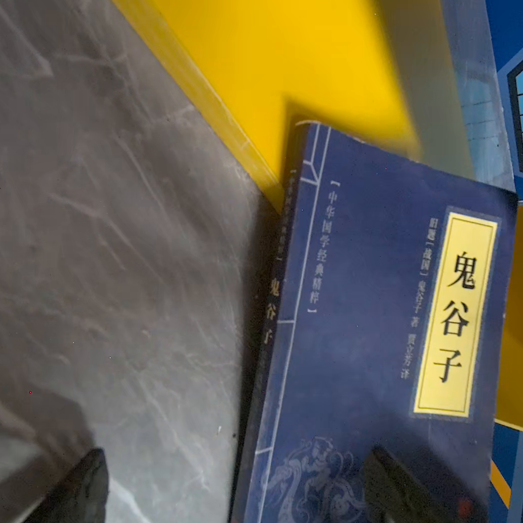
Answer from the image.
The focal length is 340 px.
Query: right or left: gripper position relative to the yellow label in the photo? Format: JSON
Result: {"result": "left"}
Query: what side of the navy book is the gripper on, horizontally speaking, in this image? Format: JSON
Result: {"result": "left"}
